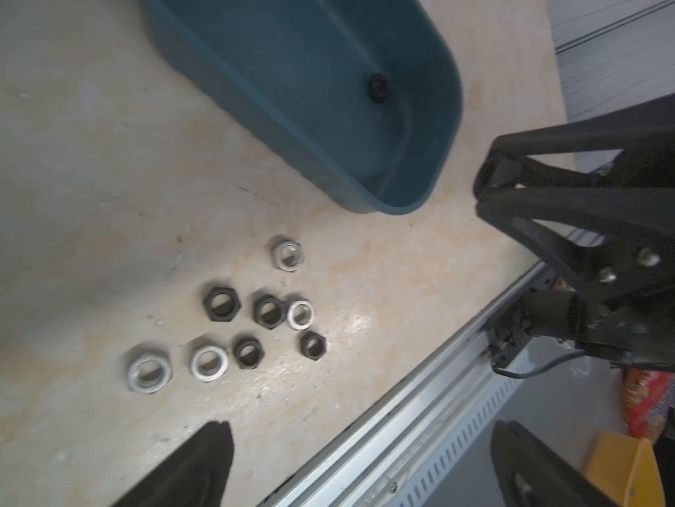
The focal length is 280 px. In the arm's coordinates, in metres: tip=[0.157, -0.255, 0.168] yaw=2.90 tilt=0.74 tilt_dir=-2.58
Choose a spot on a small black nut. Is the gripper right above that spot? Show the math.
Small black nut: at (249, 352)
Spot straight below the gripper: (252, 345)
Gap right in the image ≈ 0.001 m
Gap up in the image ≈ -0.007 m
Image right, in the arm's axes = (cos(yaw), sin(yaw)) = (cos(2.90), sin(2.90)) = (-0.971, 0.239)
Image up, in the arm's axes = (-sin(yaw), cos(yaw)) = (-0.239, -0.971)
Move = gap right * image right + gap up * image up = 0.001 * (-0.971, 0.239) + (-0.007) * (-0.239, -0.971) = (0.001, 0.007) m
Target = tip + move = (0.157, -0.255) + (0.001, 0.007) = (0.158, -0.248) m
Distance to move = sqrt(0.001^2 + 0.007^2) = 0.007 m
Lined up (within 0.02 m)? 0.007 < 0.02, so yes
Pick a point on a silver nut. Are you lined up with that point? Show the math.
Silver nut: at (148, 370)
Spot straight below the gripper: (252, 345)
Gap right in the image ≈ -0.065 m
Gap up in the image ≈ -0.011 m
Image right, in the arm's axes = (cos(yaw), sin(yaw)) = (cos(2.90), sin(2.90)) = (-0.971, 0.239)
Image up, in the arm's axes = (-sin(yaw), cos(yaw)) = (-0.239, -0.971)
Move = gap right * image right + gap up * image up = -0.065 * (-0.971, 0.239) + (-0.011) * (-0.239, -0.971) = (0.066, -0.005) m
Target = tip + move = (0.157, -0.255) + (0.066, -0.005) = (0.223, -0.260) m
Distance to move = sqrt(0.066^2 + (-0.005)^2) = 0.066 m
Lined up (within 0.02 m)? 0.066 >= 0.02, so no
